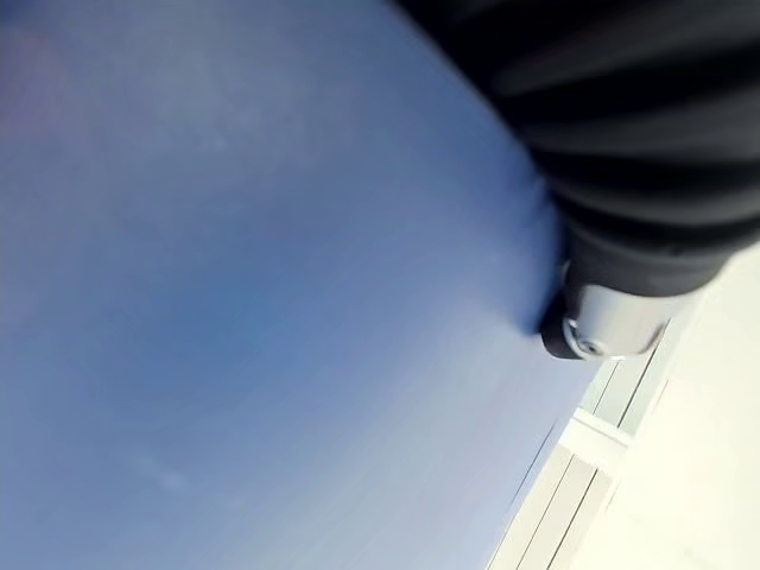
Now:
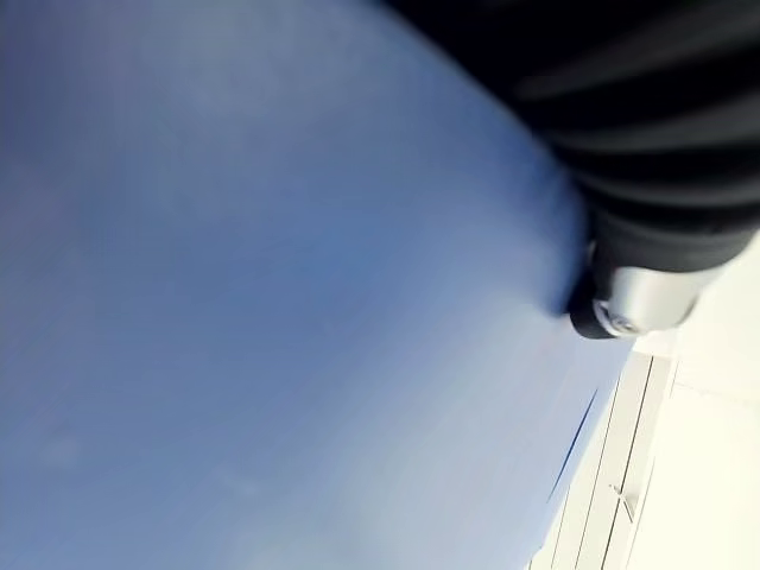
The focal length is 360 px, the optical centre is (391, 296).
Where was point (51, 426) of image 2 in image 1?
out of view
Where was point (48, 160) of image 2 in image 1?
out of view
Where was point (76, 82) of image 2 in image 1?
out of view
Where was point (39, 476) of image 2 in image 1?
out of view
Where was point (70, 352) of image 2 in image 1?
out of view
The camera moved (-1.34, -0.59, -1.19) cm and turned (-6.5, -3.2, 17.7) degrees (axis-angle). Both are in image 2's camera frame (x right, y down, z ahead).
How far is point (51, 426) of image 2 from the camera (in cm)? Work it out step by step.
Match in image 1: out of view, so can't triangulate
Estimated depth ≈ 5.3 cm
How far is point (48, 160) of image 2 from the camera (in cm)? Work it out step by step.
Match in image 1: out of view, so can't triangulate
Estimated depth ≈ 4.8 cm
